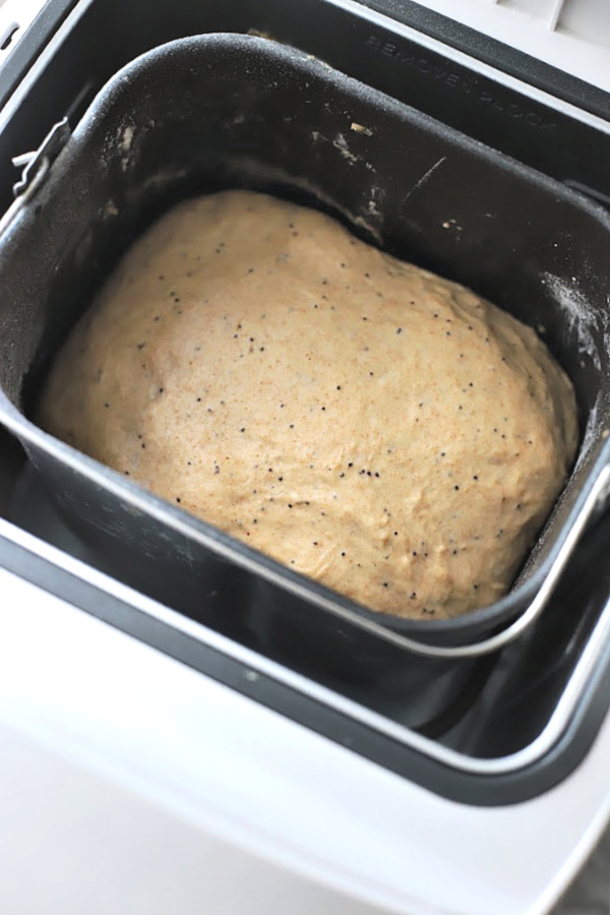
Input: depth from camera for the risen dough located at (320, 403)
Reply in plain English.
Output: The range from the camera to the risen dough located at (320, 403) is 18.6 inches.
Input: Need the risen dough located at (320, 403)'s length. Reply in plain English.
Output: End to end, the risen dough located at (320, 403) spans about 6.5 inches.
